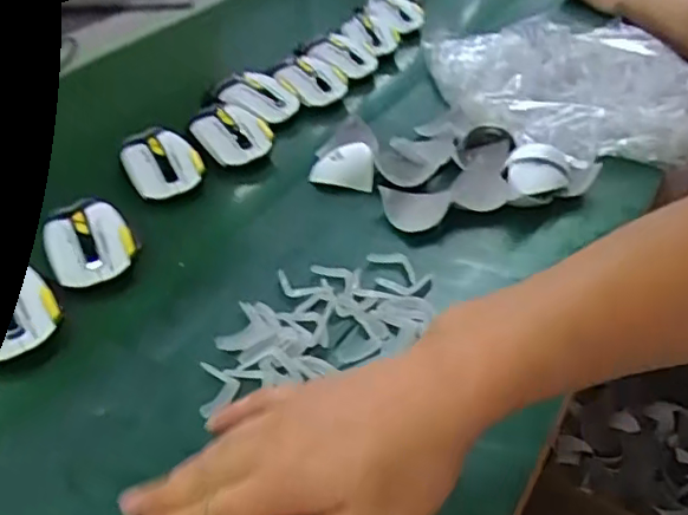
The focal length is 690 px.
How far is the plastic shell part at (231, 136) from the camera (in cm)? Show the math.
Edges: (208, 106), (257, 160)
True span ≈ 7.1 cm
Apparent span = sqrt((257 - 208)^2 + (160 - 106)^2) = 73 px
Distance from the camera = focal length * true span / apparent span = 690 * 7.1 / 73 = 67.1 cm
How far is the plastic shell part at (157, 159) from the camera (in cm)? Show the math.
Edges: (129, 181), (197, 151)
True span ≈ 6.8 cm
Apparent span = sqrt((197 - 129)^2 + (181 - 151)^2) = 74 px
Distance from the camera = focal length * true span / apparent span = 690 * 6.8 / 74 = 63.4 cm
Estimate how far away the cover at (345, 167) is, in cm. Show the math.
Edges: (310, 171), (374, 171)
True span ≈ 5.9 cm
Apparent span = 374 - 310 = 64 px
Distance from the camera = focal length * true span / apparent span = 690 * 5.9 / 64 = 63.6 cm
